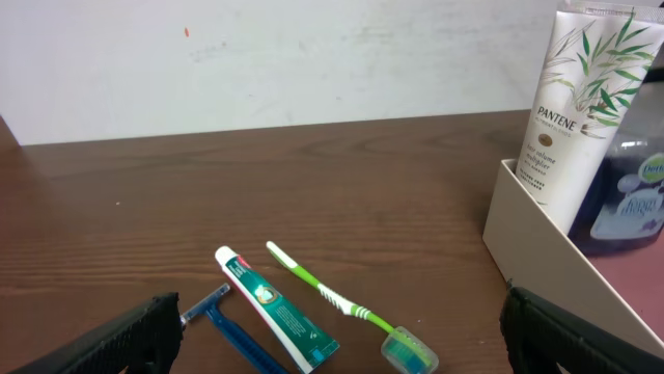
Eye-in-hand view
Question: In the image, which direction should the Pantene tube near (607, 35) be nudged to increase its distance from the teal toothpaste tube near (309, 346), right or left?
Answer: right

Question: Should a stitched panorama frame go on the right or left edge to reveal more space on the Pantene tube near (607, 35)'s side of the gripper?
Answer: right

